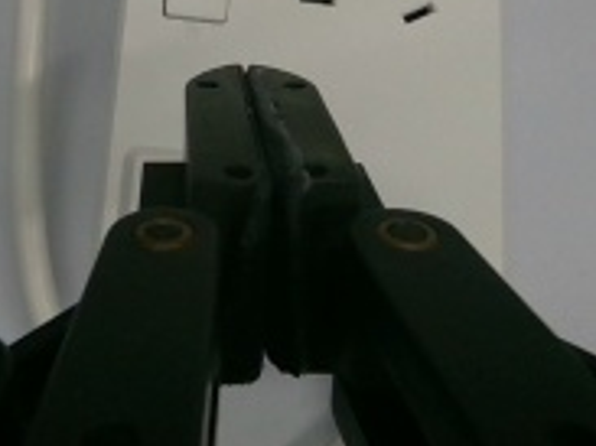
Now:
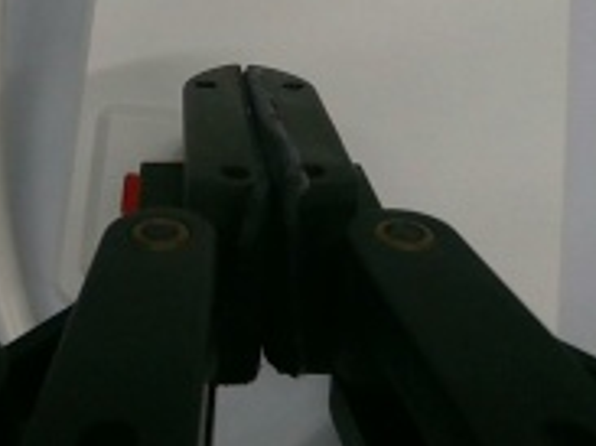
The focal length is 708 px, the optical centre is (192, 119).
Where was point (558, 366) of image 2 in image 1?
on the gripper
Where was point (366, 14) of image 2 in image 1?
[338, 71]
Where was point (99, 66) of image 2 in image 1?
[124, 115]
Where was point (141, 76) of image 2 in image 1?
[159, 124]
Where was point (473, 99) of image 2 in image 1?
[427, 137]
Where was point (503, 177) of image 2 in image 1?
[453, 200]
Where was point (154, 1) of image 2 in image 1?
[168, 63]
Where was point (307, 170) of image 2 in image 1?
on the gripper
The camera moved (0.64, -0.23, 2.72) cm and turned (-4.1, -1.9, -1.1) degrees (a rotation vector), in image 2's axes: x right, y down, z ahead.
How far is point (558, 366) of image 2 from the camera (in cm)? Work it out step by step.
Same point in image 1: it moves with the camera, so can't triangulate
Estimated depth ≈ 5.7 cm
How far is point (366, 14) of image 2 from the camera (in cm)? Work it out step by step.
Same point in image 1: (338, 71)
Lens distortion: small
With the camera's turn undone = (338, 71) rotated by (4.1, 1.9, 1.1) degrees = (365, 22)
Parallax in y = 22 − 14 = 8 px, too small to triangulate
Estimated depth ≈ 12.3 cm
